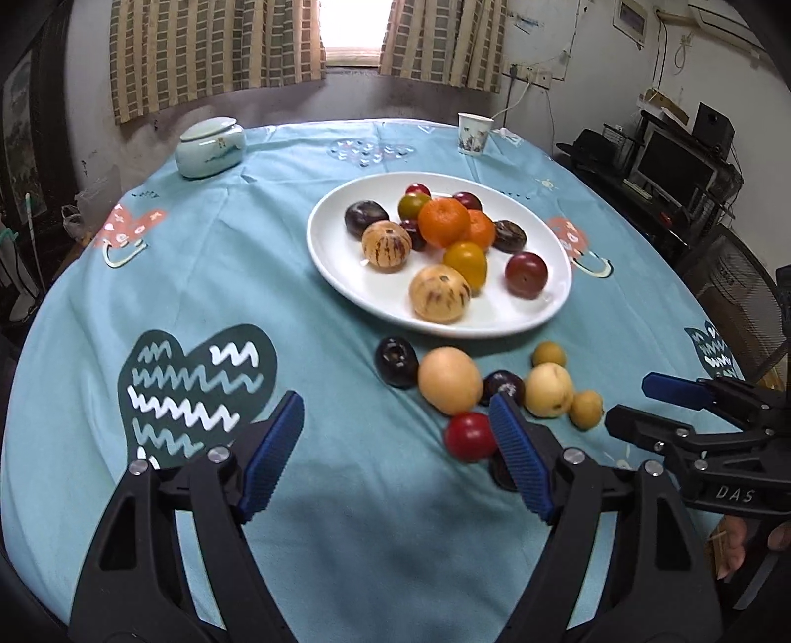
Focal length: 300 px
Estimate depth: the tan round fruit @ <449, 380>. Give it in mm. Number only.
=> 170
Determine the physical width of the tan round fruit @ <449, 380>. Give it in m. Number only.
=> 0.043
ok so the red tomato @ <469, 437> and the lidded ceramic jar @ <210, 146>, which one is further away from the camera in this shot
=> lidded ceramic jar
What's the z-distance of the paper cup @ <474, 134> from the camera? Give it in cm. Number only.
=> 51.0
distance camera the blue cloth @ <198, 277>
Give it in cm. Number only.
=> 24.8
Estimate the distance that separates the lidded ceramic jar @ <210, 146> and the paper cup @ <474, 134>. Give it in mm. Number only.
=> 483
